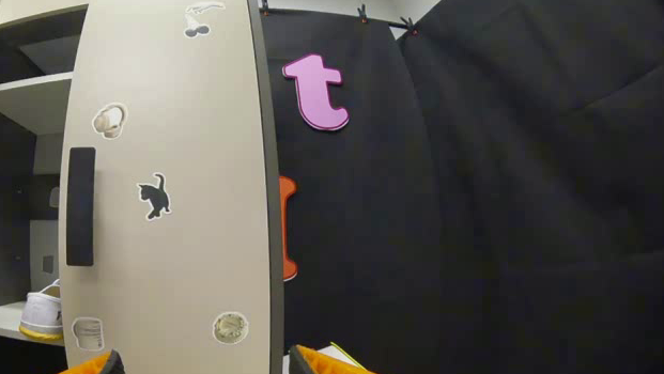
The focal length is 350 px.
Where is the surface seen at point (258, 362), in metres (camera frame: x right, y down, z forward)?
(-0.075, 0.257, 0.383)

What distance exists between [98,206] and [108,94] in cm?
18.6

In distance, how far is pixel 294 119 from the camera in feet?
3.302

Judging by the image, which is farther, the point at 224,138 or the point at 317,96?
the point at 317,96

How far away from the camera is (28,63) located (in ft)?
1.618

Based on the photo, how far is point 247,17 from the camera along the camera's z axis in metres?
0.504

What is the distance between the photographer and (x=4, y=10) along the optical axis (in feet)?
1.163

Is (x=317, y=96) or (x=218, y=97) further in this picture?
(x=317, y=96)

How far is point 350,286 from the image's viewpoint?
0.937 meters

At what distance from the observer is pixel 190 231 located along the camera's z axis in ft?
1.272

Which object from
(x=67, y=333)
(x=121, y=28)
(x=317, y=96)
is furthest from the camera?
(x=317, y=96)

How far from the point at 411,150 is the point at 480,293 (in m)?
0.543

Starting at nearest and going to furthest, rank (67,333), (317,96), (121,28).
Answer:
(67,333), (121,28), (317,96)

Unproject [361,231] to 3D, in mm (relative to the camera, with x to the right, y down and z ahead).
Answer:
(91, 141, 986)

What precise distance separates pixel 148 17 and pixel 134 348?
0.573 metres

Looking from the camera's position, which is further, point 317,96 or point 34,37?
point 317,96

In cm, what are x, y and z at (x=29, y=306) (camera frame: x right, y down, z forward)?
(-39.8, 19.8, 30.6)

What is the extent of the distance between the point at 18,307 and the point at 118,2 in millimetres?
692

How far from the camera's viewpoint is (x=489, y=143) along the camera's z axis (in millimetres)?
951

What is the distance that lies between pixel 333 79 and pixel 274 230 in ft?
2.635

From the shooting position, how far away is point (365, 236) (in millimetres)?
985

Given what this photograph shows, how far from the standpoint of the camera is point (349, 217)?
985mm

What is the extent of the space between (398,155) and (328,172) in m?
0.250
